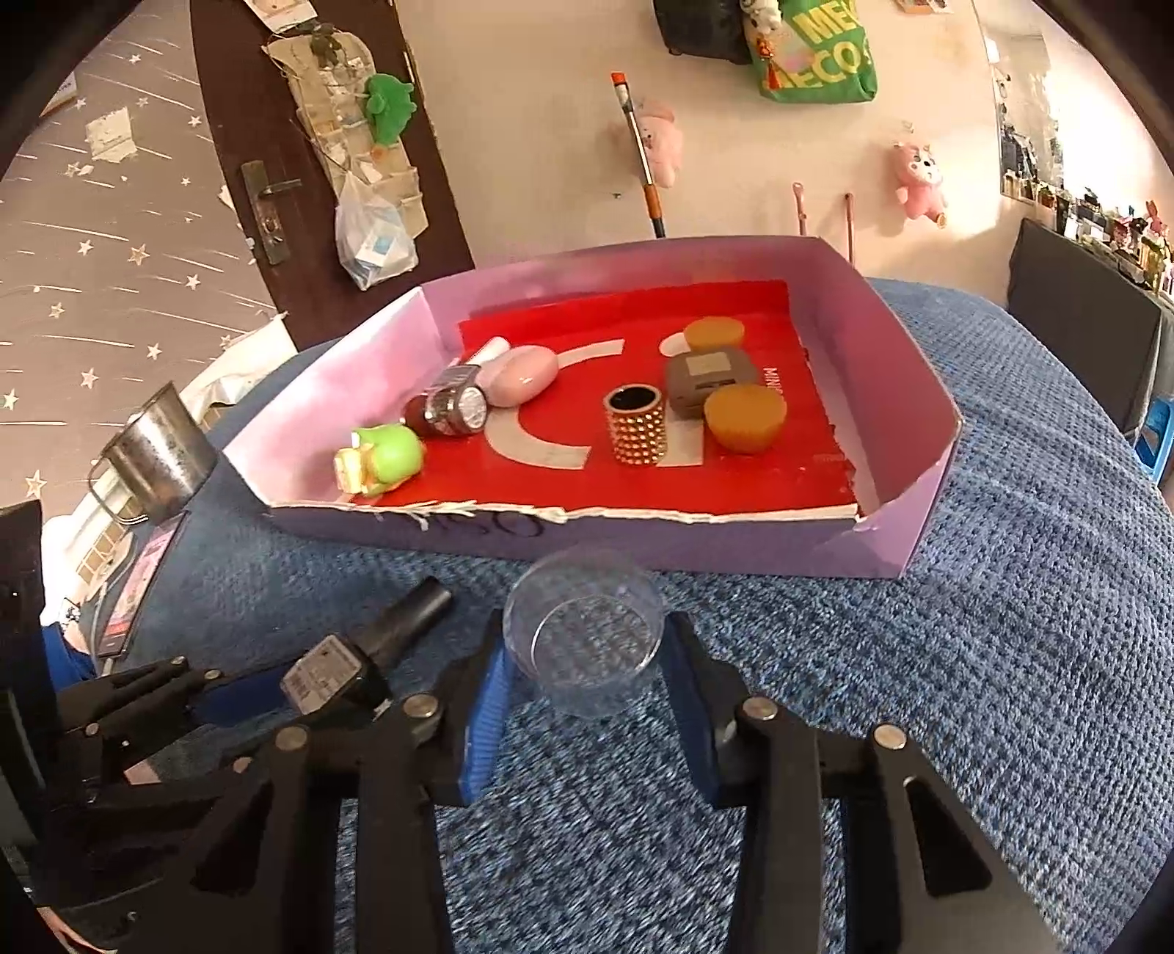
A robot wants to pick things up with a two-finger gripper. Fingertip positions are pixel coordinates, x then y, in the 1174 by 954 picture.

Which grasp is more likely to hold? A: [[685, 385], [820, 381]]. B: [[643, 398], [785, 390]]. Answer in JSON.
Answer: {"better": "B", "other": "finger_hits_object"}

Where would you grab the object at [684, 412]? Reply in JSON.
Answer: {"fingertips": [[648, 396], [770, 384]]}

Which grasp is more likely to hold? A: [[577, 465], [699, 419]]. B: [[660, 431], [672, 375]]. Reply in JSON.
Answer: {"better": "A", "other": "finger_hits_object"}

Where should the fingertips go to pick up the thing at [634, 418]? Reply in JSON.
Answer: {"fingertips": [[590, 448], [689, 431]]}

